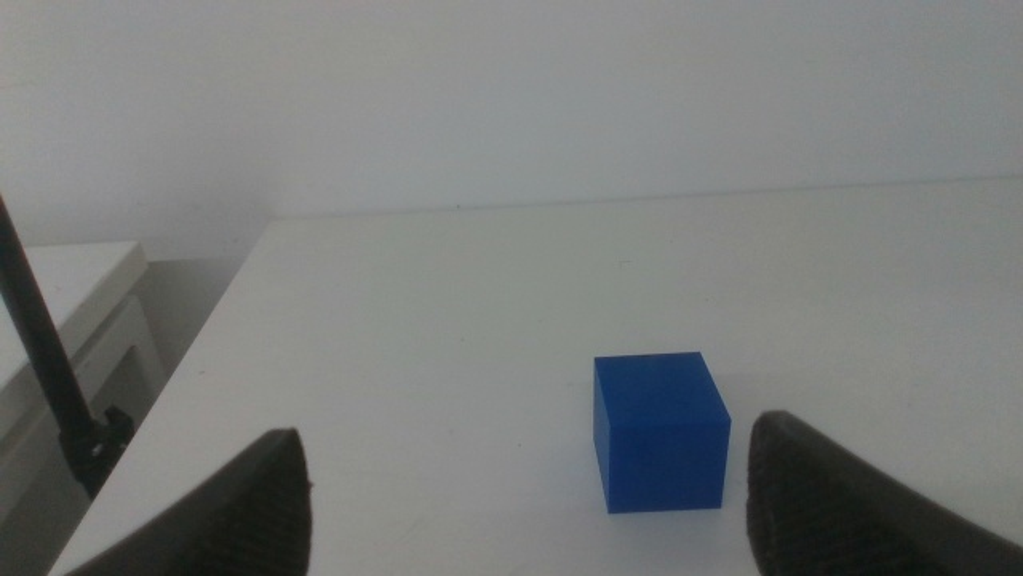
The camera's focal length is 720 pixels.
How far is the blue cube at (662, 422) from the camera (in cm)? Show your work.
Physical size ~ 6.8 cm
Edge pixels: (659, 353), (666, 510)
Size in the image = sqrt((666 - 659)**2 + (510 - 353)**2) = 157 px
Depth = focal length * physical size / size in the image = 720 * 6.8 / 157 = 31.2 cm
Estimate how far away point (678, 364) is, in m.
0.324
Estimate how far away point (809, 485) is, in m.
0.096
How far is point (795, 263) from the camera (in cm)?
51.5
